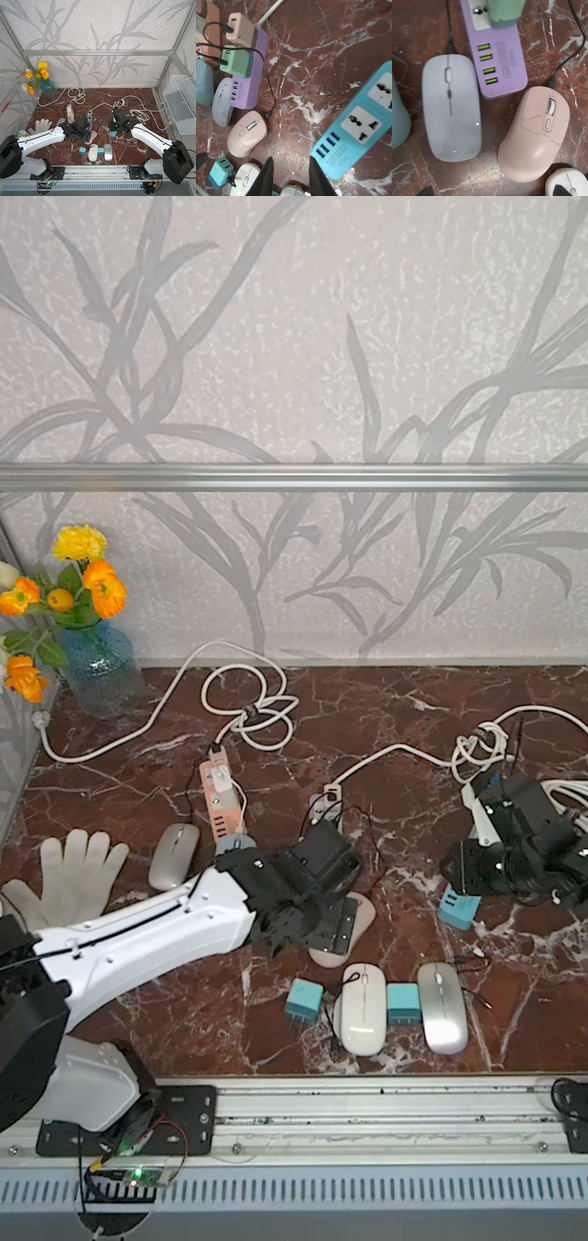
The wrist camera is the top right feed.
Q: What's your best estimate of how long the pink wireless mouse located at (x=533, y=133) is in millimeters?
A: ~108 mm
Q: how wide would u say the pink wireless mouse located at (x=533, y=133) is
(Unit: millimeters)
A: ~57 mm
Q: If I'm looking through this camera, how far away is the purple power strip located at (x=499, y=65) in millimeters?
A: ~134 mm
